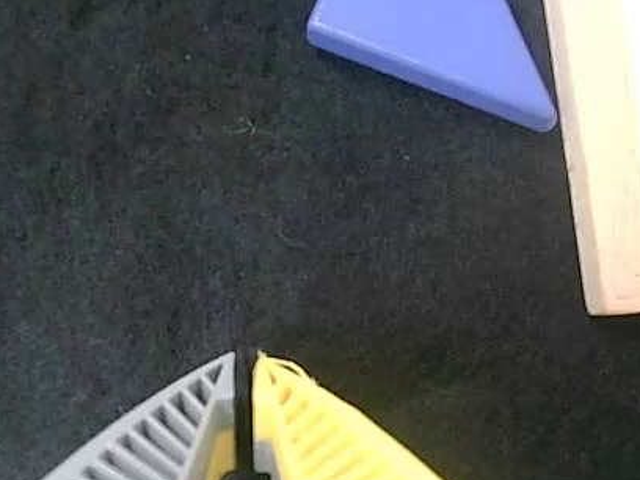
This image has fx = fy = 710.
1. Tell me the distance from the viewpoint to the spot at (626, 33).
13.2 cm
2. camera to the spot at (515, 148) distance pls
13.2 cm
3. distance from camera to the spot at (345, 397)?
12.9 cm
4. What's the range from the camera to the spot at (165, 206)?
13.2 cm
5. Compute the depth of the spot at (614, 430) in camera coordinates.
12.8 cm
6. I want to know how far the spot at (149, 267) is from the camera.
13.1 cm
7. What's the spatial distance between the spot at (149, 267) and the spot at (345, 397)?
4.3 cm
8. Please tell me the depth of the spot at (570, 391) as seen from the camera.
12.8 cm
